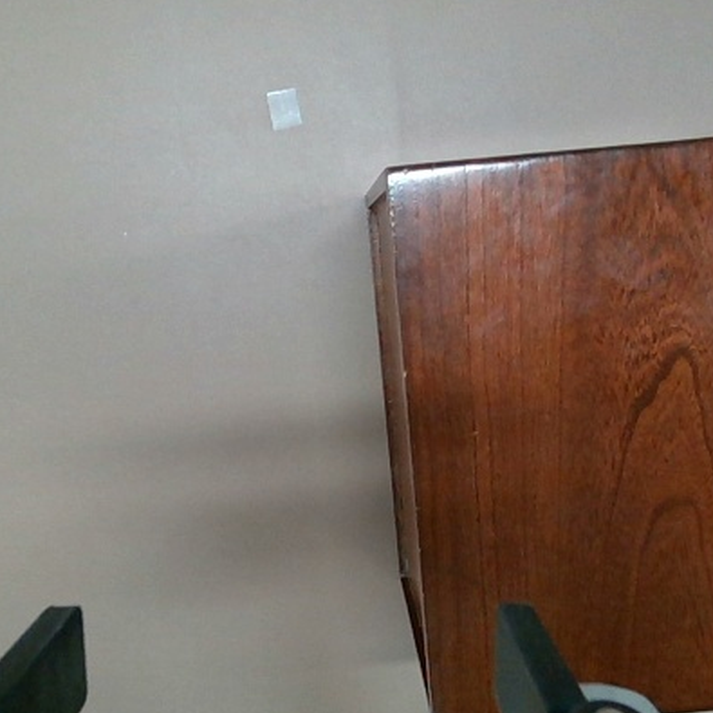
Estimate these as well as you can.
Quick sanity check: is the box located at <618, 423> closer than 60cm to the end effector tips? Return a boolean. true
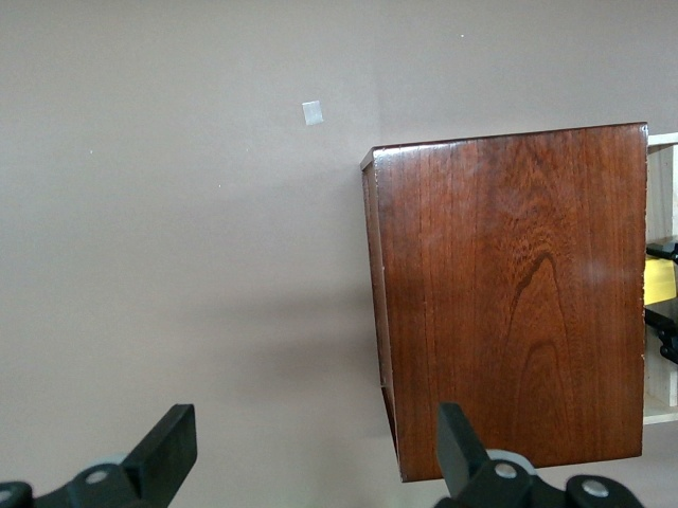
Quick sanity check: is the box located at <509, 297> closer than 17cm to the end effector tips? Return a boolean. false
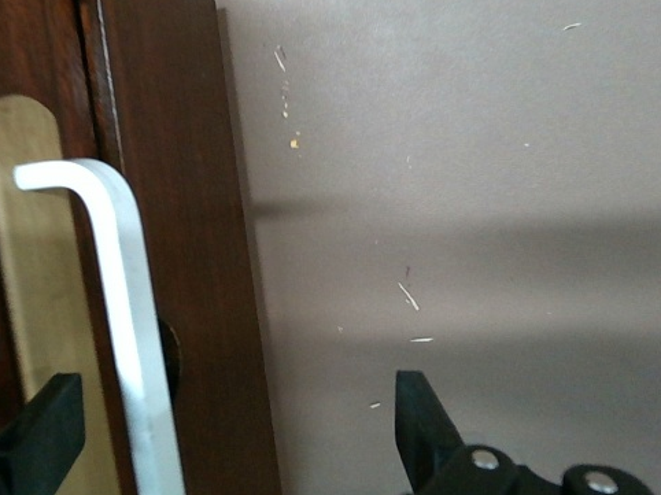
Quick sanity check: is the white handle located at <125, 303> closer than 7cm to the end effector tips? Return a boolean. true
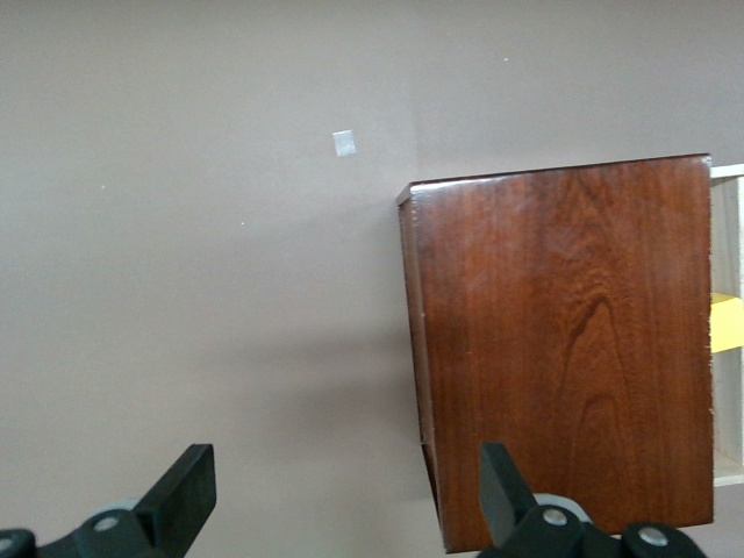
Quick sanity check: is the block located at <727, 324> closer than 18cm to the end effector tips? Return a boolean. false
